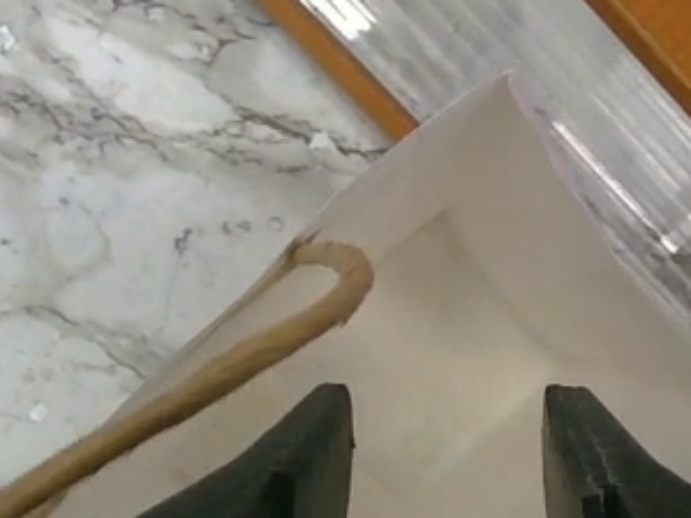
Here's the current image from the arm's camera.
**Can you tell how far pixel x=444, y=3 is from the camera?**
36.7cm

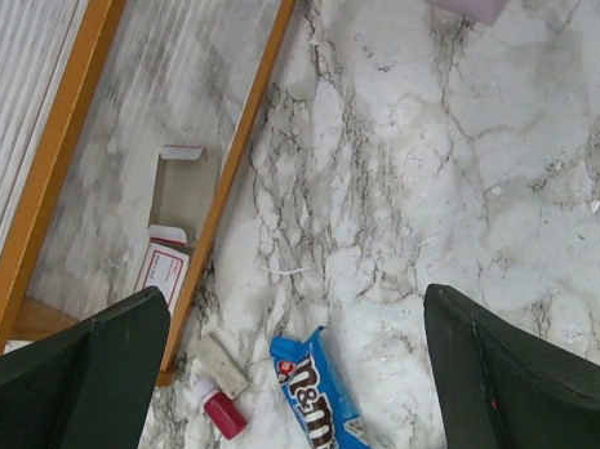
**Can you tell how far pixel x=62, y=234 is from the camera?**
47.8cm

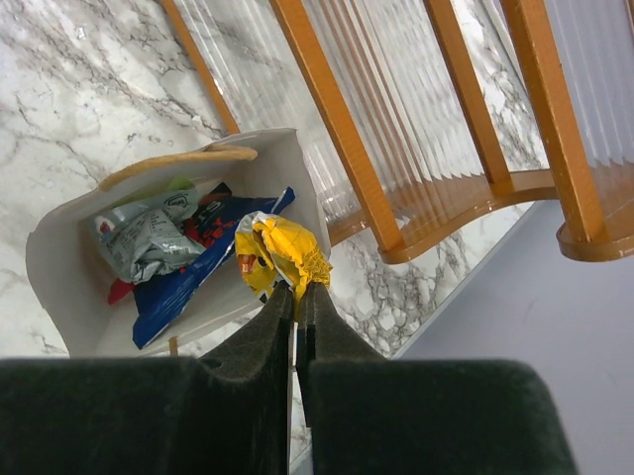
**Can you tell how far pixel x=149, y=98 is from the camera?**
37.8cm

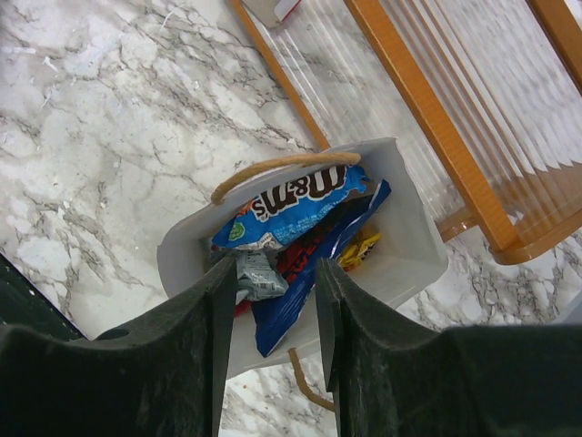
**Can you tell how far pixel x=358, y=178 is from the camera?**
23.5cm

